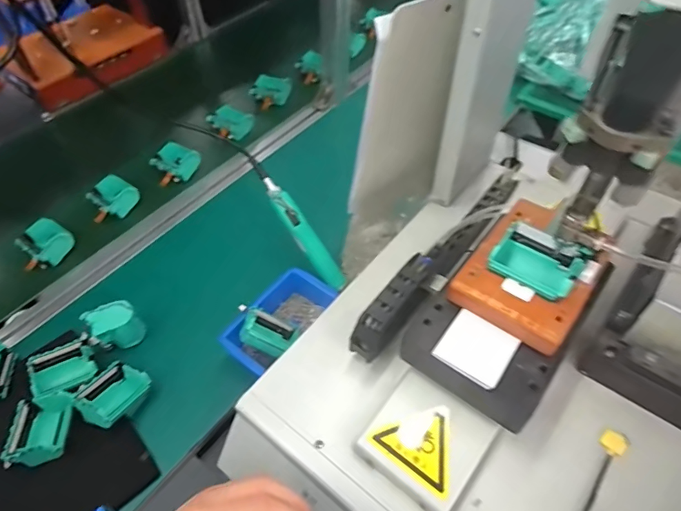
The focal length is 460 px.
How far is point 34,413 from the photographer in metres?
0.53

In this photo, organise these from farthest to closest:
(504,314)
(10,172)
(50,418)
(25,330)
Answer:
(10,172), (25,330), (50,418), (504,314)

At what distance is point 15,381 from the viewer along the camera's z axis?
1.880 ft

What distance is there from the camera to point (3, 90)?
90.0 cm

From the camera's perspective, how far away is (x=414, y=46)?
48.7 centimetres

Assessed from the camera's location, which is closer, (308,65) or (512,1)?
(512,1)

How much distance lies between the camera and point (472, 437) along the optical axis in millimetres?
414

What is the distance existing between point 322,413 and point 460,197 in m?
0.35

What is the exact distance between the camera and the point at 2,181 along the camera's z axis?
2.955 ft

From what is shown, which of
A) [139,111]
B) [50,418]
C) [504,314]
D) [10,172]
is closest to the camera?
[504,314]

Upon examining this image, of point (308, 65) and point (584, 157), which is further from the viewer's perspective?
point (308, 65)

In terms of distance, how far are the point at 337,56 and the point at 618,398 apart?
2.505 feet

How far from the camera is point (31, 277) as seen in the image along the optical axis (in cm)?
71.4

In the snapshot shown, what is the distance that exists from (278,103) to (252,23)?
37.2 centimetres

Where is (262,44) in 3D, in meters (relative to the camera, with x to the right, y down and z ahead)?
(-0.206, -0.555, 1.214)

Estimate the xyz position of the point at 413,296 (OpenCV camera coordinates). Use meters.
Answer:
(0.077, 0.043, 0.497)

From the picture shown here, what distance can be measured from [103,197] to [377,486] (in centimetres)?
64.6

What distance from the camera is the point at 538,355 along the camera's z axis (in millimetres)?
410

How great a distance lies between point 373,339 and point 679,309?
252 mm

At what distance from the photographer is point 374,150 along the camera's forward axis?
58.5cm

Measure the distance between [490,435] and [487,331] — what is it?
9.0cm

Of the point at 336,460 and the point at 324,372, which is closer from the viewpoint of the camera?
the point at 336,460

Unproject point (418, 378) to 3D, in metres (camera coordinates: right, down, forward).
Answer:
(0.074, 0.117, 0.450)
